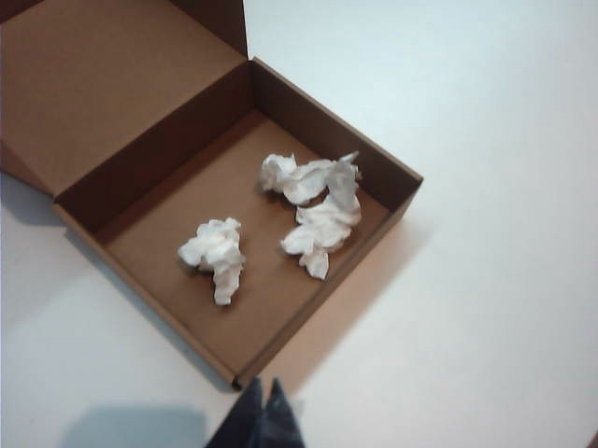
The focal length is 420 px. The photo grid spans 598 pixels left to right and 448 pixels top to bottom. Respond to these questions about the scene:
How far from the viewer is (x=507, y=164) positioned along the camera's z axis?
40.9 cm

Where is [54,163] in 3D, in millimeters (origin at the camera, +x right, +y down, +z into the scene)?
(-186, -45, 314)

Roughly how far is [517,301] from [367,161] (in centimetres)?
16.9

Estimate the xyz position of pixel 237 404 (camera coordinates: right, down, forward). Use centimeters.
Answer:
(-1.4, 3.6, 8.5)

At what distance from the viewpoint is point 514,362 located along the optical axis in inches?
13.01

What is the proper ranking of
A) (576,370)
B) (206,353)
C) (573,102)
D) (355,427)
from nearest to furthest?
(206,353) < (355,427) < (576,370) < (573,102)

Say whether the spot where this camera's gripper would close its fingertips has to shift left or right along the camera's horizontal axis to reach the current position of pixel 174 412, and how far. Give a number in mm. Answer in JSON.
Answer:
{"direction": "left", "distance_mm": 85}

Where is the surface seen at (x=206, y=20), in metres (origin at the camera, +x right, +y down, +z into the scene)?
(-0.087, -0.179, 0.371)

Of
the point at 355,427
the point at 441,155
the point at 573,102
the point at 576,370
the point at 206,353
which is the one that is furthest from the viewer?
the point at 573,102

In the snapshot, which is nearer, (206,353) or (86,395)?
(206,353)

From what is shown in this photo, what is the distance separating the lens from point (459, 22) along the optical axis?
48.8cm

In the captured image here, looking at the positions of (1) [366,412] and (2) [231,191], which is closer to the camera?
(1) [366,412]

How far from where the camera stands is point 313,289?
0.343 meters

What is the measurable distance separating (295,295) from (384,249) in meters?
0.087

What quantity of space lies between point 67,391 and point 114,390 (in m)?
0.033

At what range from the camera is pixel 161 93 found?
1.136ft

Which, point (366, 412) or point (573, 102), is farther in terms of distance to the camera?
point (573, 102)

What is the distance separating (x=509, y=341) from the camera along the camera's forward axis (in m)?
0.337

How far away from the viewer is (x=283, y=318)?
33.3 cm

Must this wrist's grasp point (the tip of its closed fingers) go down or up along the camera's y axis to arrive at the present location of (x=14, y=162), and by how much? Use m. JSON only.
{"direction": "up", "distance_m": 0.081}

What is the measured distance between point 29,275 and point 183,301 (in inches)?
4.94

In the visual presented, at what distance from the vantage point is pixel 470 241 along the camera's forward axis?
37.3 cm

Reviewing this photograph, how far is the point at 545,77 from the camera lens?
0.460 m

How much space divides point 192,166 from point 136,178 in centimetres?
5.3

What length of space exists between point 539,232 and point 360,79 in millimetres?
229

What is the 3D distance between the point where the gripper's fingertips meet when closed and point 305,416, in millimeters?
235

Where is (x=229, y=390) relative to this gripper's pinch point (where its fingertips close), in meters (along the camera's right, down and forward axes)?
(-0.048, 0.084, 0.217)
